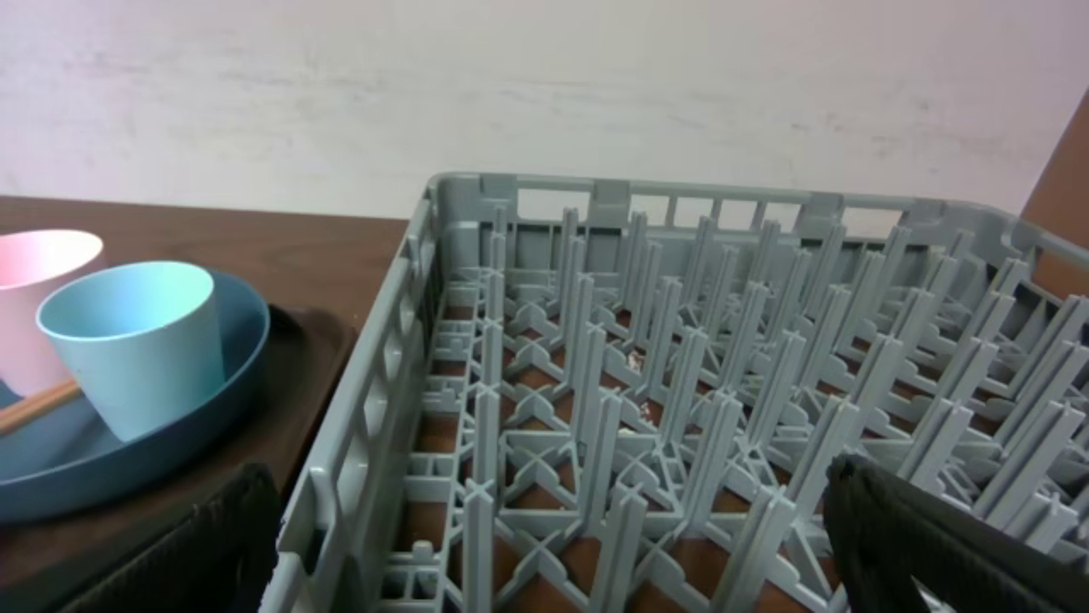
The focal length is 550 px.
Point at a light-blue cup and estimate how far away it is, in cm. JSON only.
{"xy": [157, 346], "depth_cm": 26.6}
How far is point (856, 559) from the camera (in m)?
0.086
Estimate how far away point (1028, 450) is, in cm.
22.3
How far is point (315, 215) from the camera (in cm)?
60.9
